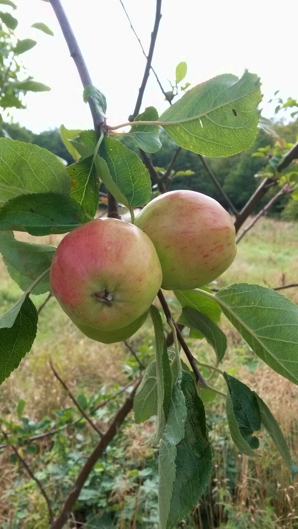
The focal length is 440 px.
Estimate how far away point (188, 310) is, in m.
0.365
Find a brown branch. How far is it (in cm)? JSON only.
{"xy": [181, 339], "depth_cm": 32.1}
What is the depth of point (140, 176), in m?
0.282
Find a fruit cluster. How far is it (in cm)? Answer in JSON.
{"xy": [140, 262], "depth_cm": 25.2}
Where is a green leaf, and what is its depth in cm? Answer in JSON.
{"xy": [160, 378], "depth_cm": 28.4}
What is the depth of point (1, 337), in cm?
28.4
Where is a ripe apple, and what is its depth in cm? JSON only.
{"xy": [105, 274], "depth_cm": 24.9}
